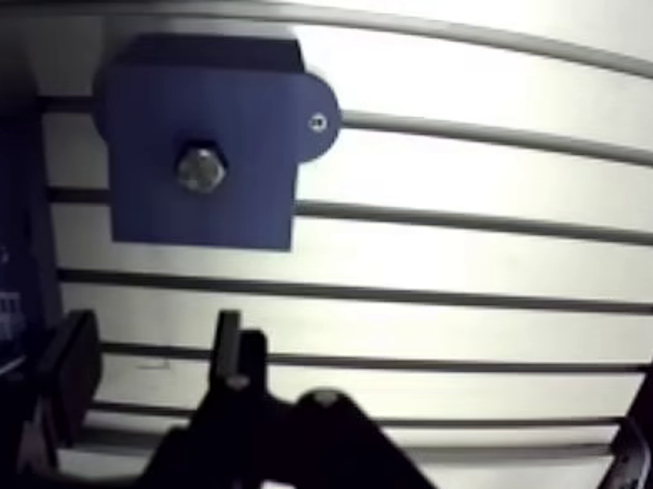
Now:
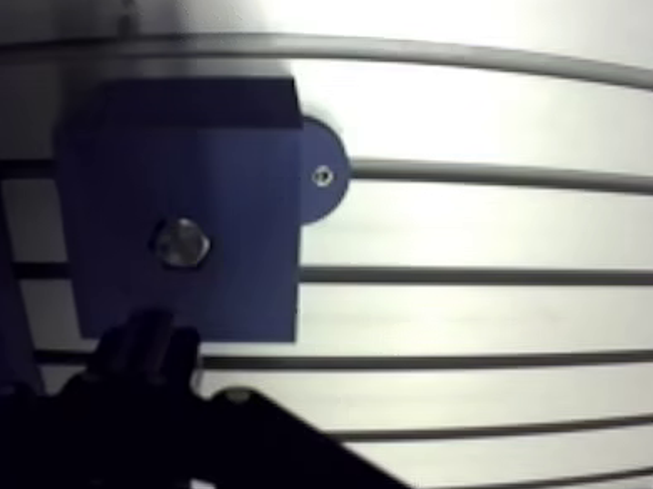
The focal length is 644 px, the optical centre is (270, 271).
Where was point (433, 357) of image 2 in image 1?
[408, 292]
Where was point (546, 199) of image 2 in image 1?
[511, 156]
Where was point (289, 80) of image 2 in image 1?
[294, 42]
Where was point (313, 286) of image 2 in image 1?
[305, 218]
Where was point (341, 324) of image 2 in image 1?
[327, 253]
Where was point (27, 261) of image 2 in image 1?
[59, 186]
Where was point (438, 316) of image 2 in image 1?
[413, 253]
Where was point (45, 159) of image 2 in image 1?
[86, 96]
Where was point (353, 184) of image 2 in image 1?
[343, 131]
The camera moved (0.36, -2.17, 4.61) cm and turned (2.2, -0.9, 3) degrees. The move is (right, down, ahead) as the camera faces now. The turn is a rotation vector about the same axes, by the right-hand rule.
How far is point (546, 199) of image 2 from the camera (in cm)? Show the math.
Match in image 1: (511, 156)
Lens distortion: too large to triangulate
Depth by eye ≈ 26.3 cm
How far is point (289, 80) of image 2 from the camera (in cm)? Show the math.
Match in image 1: (294, 42)
Lens distortion: too large to triangulate
Depth by eye ≈ 22.9 cm
